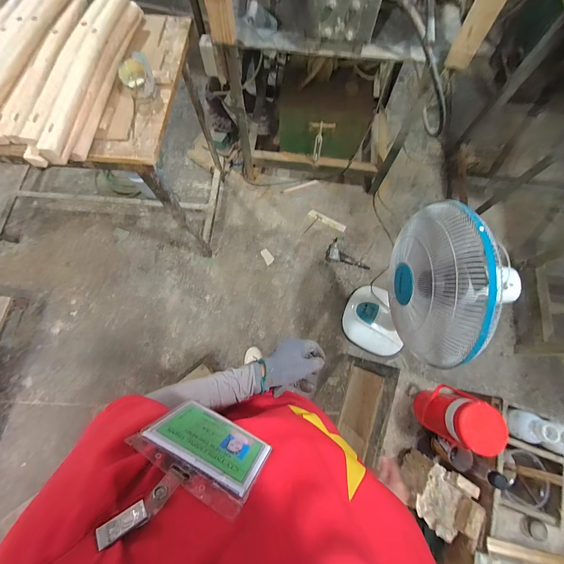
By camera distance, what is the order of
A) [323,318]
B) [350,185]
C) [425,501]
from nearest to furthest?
[425,501] < [323,318] < [350,185]

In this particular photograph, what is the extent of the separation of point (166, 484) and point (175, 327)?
1.353 m

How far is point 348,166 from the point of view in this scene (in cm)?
147.0

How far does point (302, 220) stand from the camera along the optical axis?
1588 mm

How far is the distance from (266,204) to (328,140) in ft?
1.665

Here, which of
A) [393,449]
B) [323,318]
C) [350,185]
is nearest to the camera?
[393,449]

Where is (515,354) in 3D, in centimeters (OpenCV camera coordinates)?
(135.5, 41.8, 149.0)

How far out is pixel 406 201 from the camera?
64.48 inches

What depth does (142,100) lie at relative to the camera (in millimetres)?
800

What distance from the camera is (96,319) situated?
1.439 meters

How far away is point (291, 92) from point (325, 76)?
0.562 ft

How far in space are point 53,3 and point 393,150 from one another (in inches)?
56.76

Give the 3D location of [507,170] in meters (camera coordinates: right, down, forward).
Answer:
(1.517, -0.748, 1.730)

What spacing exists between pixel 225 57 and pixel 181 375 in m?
1.433

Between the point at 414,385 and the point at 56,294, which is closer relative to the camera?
the point at 414,385

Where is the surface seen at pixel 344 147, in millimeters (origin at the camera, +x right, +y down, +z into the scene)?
(342, -740, 1410)

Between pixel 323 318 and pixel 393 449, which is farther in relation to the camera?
pixel 323 318

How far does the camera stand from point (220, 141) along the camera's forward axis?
5.572 ft

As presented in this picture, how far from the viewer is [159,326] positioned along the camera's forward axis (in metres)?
1.430

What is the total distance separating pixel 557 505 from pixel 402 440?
12.98 inches

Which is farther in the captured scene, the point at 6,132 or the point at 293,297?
the point at 293,297

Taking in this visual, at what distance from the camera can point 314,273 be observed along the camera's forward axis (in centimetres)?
149.5

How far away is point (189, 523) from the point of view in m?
0.161
